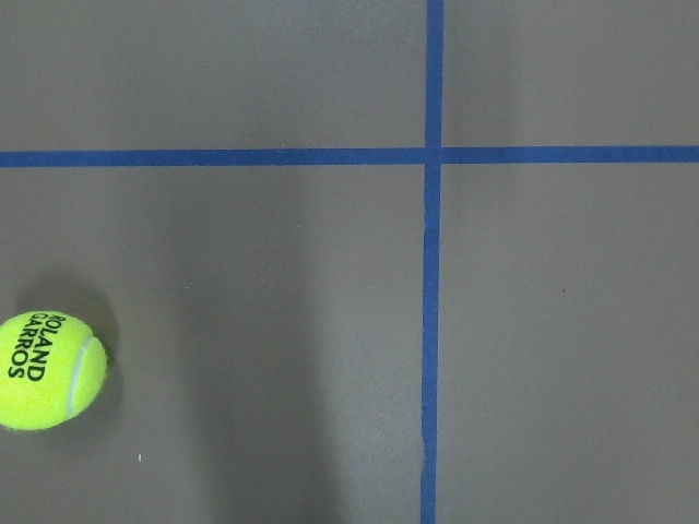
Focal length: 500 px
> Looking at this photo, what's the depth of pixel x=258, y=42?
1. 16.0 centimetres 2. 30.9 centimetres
2
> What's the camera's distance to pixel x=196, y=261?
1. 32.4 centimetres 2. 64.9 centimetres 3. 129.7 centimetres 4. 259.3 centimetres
1
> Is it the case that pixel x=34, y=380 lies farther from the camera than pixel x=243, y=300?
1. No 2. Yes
1
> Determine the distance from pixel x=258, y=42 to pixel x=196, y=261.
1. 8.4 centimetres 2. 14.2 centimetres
2
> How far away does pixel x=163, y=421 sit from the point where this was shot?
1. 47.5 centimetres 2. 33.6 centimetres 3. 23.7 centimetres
2
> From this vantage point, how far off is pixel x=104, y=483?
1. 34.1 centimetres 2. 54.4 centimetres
1
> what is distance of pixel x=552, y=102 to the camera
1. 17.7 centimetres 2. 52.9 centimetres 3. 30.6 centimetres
3
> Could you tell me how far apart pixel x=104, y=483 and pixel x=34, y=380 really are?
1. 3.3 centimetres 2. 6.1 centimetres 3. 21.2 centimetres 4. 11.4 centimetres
4
